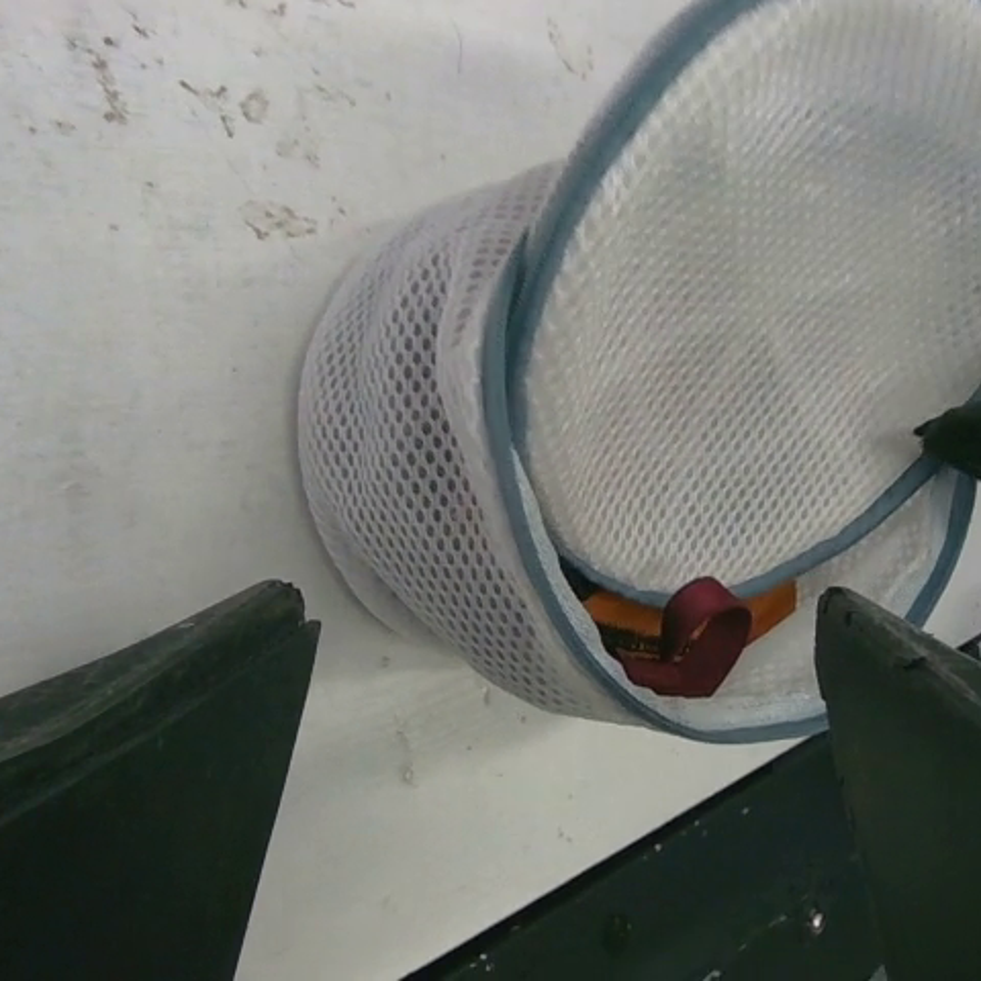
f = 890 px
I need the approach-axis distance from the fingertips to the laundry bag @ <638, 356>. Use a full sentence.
Projected onto the approach axis, the distance from the fingertips to the laundry bag @ <638, 356> comes to 0.064 m.
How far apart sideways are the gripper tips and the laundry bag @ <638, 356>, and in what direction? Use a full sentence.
The horizontal offset in the image from the tool tip to the laundry bag @ <638, 356> is 0.015 m right.
